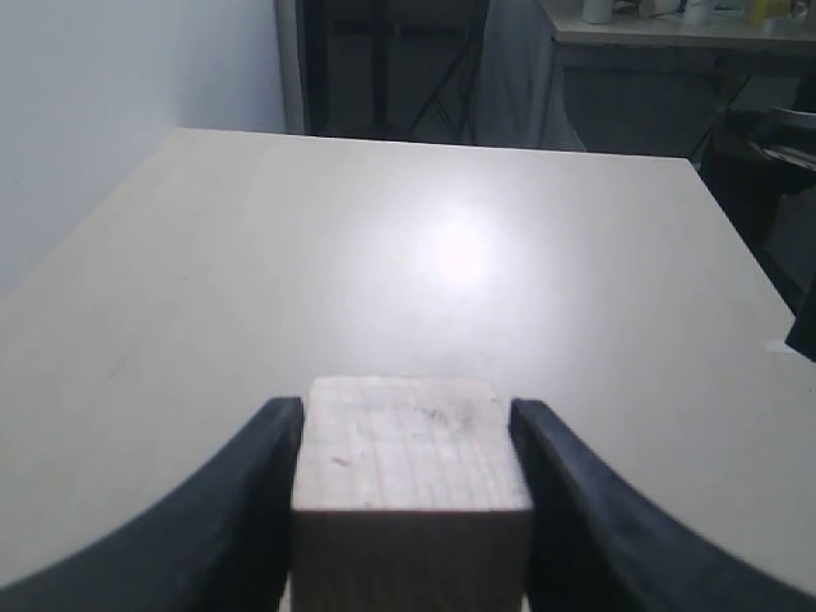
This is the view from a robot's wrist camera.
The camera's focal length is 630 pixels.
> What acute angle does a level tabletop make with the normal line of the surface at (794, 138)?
8°.
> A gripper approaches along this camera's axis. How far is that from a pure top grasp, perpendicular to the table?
53°.
